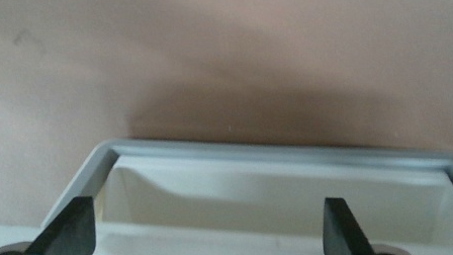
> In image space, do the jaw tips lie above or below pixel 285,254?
Above
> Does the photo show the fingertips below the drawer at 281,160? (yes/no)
Yes
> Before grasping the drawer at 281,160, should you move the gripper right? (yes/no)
Yes
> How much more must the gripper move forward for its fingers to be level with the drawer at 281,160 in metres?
0.132 meters
